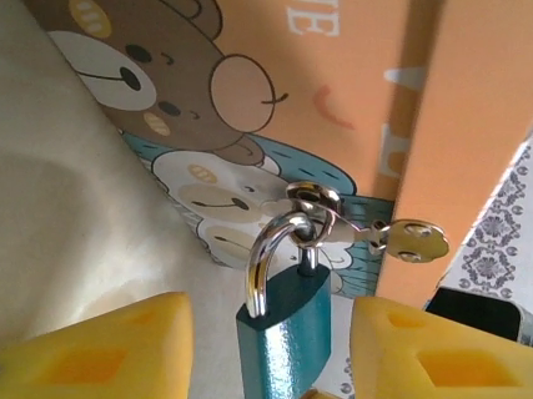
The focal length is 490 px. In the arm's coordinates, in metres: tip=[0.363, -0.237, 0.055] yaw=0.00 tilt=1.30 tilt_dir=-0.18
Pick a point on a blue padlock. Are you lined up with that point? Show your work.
Blue padlock: pixel (285, 337)
Spot straight below the gripper: (253, 315)
Offset right in the image ≈ 0.002 m
Offset up in the image ≈ -0.008 m
Image right, in the arm's axes = (cos(yaw), sin(yaw)) = (cos(0.00), sin(0.00)) = (1.000, 0.000)
Image up, in the arm's axes = (-sin(yaw), cos(yaw)) = (0.000, 1.000)
Move = offset right × image right + offset up × image up = 0.002 × (1.000, 0.000) + (-0.008) × (0.000, 1.000) = (0.002, -0.008) m
Target = tip + move = (0.363, -0.237) + (0.002, -0.008) = (0.365, -0.245) m
Length of the move = √(0.002² + (-0.008)²) = 0.008 m
Lined up (within 0.02 m)? 0.008 < 0.02, so yes
